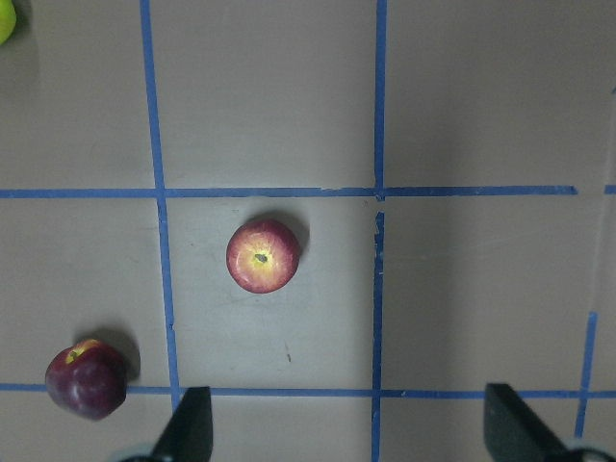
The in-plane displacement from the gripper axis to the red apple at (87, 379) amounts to 25.0 centimeters left and 13.1 centimeters down.
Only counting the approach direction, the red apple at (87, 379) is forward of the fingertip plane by 29.3 centimeters.
